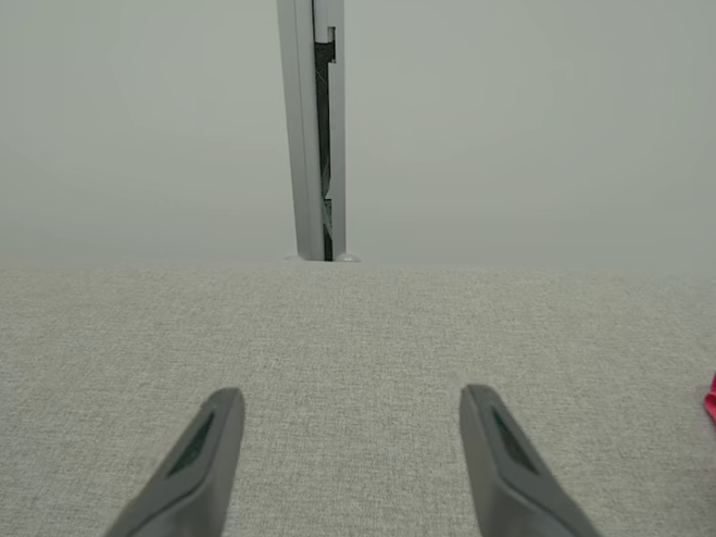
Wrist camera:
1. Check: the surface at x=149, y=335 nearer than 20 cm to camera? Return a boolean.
False
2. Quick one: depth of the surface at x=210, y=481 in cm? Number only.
8.3
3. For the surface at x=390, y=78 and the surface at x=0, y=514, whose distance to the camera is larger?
surface at x=390, y=78
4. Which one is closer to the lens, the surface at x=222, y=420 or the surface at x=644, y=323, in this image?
surface at x=222, y=420
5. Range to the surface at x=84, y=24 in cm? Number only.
56.2
